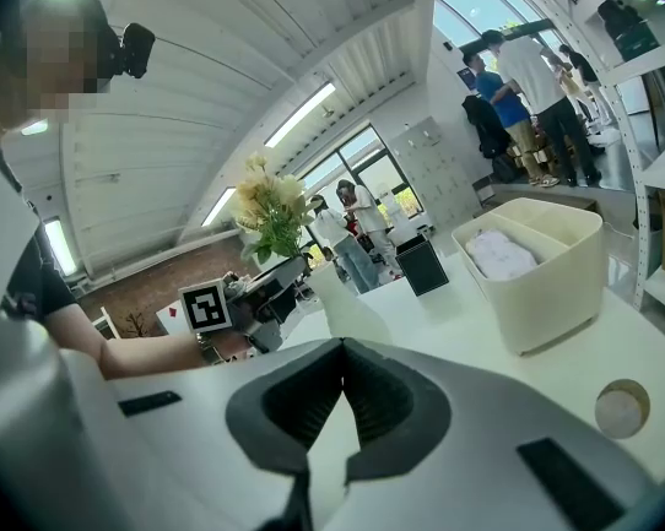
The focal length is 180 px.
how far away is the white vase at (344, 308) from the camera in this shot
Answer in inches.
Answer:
Close to 11.9 inches.
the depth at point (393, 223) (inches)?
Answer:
Maybe 122.0 inches.
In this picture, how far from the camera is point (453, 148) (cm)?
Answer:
That's 242.9 centimeters.
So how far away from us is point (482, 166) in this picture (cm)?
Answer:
Its depth is about 232.6 centimeters.
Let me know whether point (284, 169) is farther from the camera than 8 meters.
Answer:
no
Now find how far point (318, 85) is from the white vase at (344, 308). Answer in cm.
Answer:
Somewhere around 296.0 centimeters.
